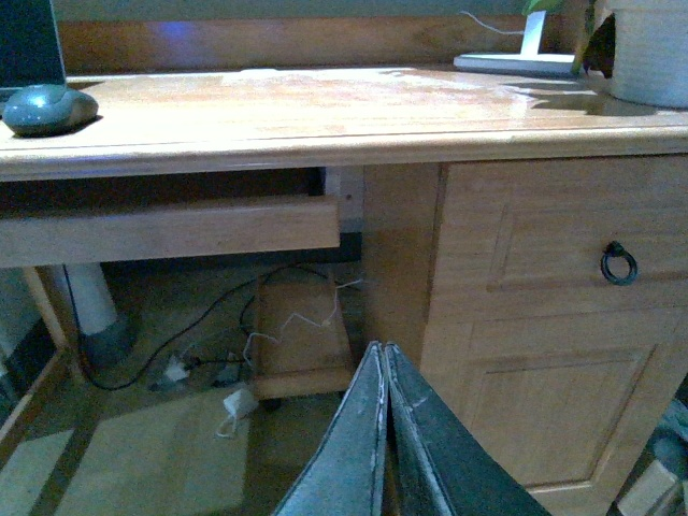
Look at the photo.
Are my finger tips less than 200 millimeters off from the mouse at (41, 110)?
No.

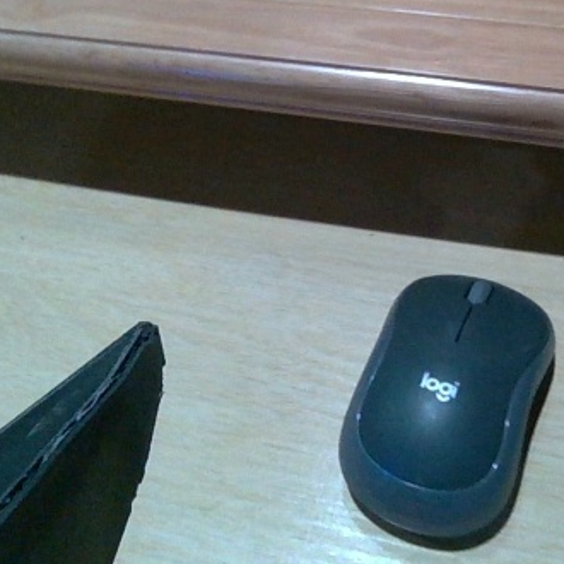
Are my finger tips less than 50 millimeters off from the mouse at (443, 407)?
No.

